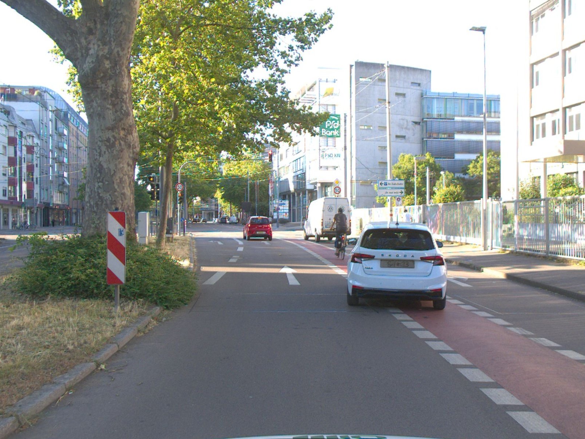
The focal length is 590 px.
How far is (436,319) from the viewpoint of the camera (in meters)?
8.99

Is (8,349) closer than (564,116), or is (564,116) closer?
(8,349)

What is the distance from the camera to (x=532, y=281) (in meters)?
14.2

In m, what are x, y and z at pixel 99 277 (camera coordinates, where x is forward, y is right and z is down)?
(9.61, -3.11, 0.88)

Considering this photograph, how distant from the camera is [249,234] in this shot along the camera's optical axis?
37.1 meters

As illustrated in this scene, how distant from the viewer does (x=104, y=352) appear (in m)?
6.25

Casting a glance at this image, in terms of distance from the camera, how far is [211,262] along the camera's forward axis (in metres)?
19.0

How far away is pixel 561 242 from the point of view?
59.9 ft

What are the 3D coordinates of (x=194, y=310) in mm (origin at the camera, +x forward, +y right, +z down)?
(9579, -1582, 1394)

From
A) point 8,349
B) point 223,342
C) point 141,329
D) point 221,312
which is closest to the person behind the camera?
point 8,349

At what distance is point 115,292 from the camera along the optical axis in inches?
344

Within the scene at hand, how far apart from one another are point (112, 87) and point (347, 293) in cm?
587

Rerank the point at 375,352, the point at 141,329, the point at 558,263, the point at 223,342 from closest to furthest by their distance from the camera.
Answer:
the point at 375,352
the point at 223,342
the point at 141,329
the point at 558,263

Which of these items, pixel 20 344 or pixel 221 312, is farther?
pixel 221 312

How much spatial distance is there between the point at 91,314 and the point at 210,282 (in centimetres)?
538

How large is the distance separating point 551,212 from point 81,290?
1509 cm

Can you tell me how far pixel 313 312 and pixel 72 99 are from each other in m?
26.5

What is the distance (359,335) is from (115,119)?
6.24 metres

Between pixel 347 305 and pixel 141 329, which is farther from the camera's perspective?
pixel 347 305

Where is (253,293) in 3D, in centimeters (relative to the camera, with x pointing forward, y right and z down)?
(1155, -75, 138)

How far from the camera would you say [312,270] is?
1652 centimetres

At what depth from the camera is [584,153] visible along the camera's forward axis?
3398 centimetres

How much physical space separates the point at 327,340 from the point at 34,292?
16.6ft
